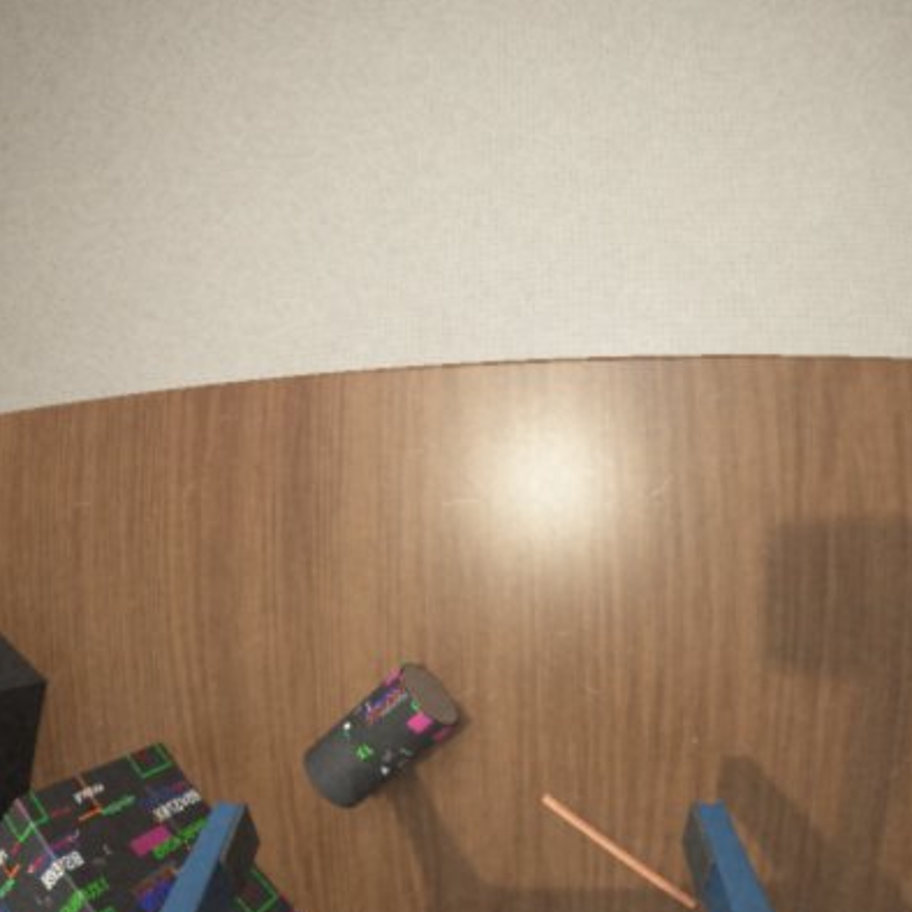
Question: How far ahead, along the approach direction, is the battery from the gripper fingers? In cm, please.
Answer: 5.2 centimetres more.

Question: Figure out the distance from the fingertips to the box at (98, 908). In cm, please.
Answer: 13.6 centimetres from the fingertips.

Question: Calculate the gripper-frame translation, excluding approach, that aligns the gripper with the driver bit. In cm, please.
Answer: Go 4.6 centimetres to the right and 5.8 centimetres down.

